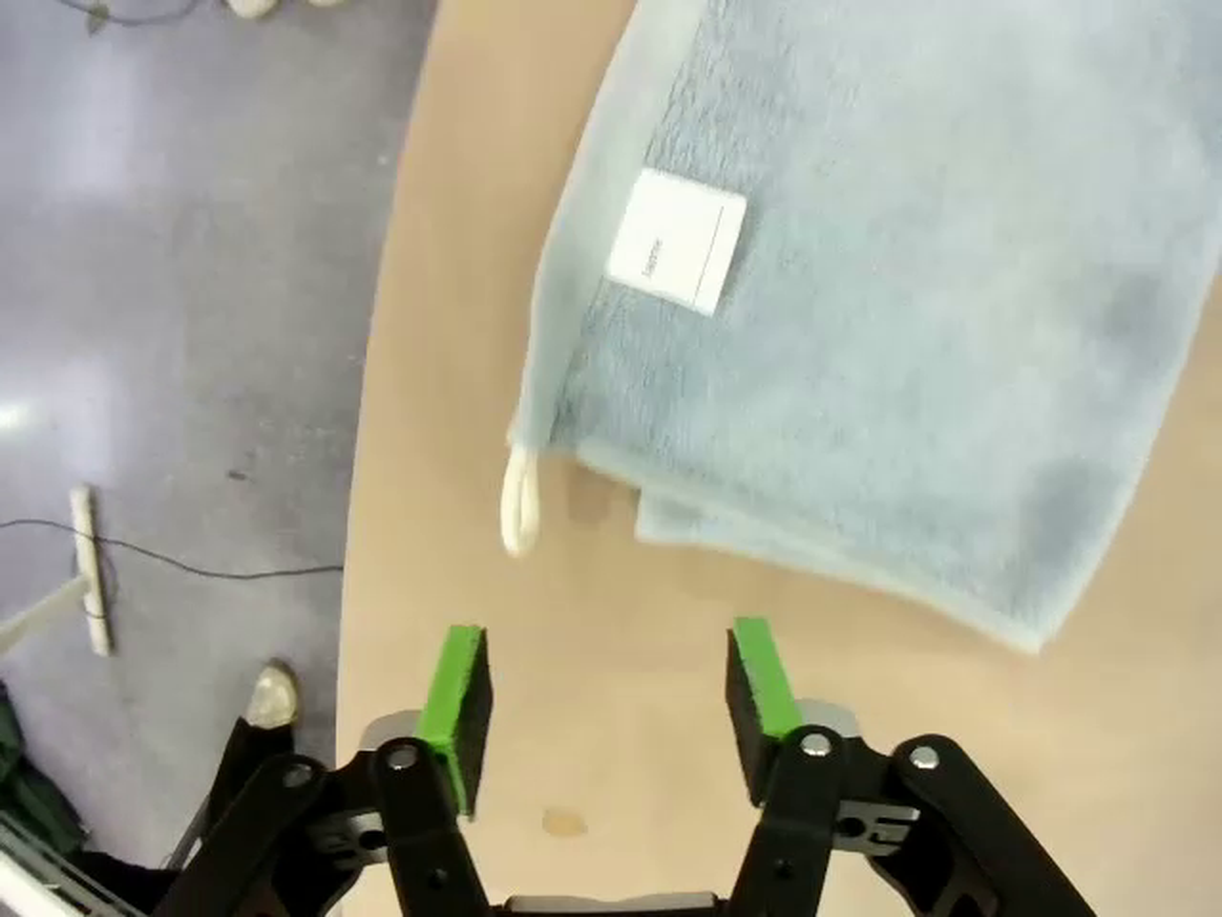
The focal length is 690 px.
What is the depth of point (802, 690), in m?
0.222
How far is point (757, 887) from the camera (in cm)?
7.3
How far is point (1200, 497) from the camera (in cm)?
17.8
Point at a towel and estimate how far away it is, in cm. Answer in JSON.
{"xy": [913, 405], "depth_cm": 18.6}
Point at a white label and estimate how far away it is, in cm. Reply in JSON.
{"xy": [676, 239], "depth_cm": 18.2}
